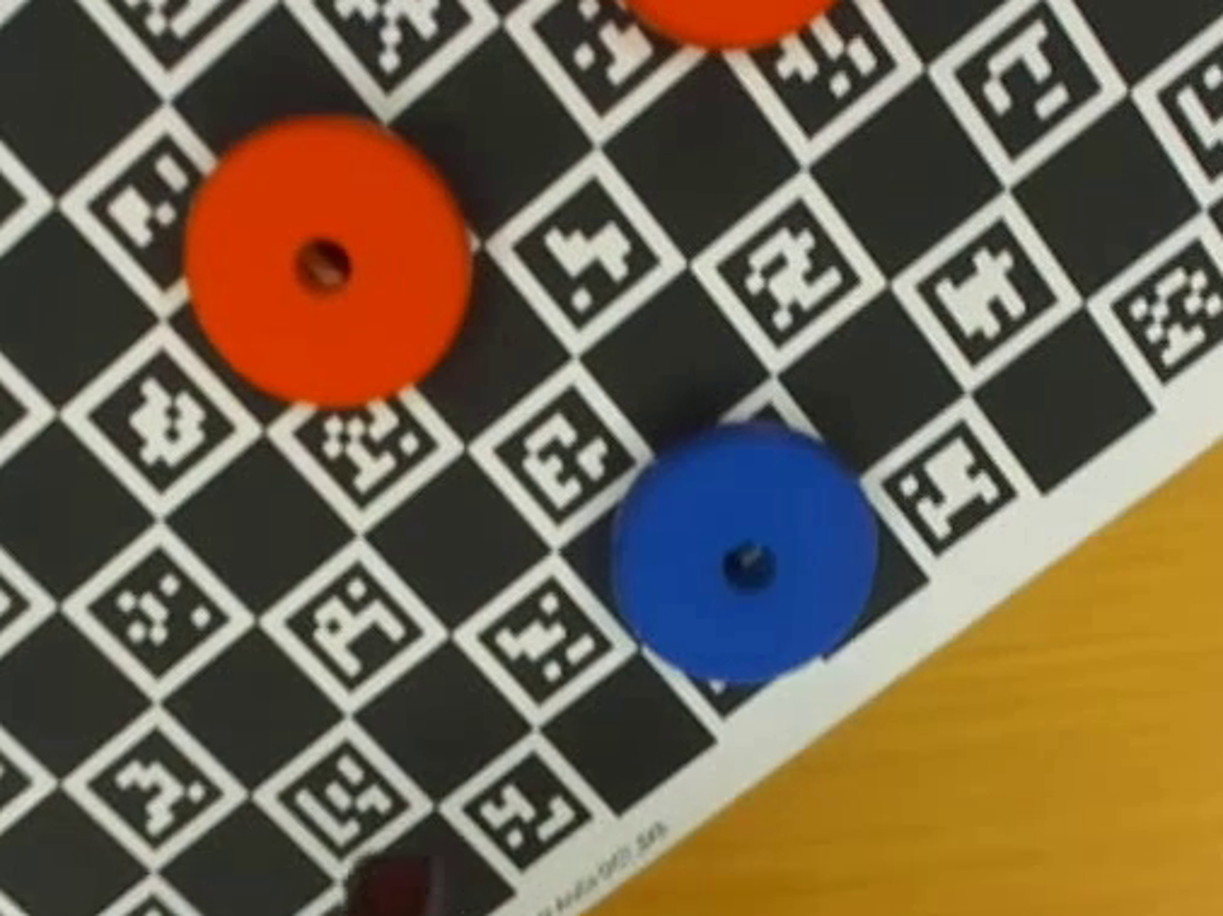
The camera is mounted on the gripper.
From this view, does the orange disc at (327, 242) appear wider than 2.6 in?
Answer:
Nope.
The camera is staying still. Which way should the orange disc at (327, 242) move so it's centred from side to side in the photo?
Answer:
Right.
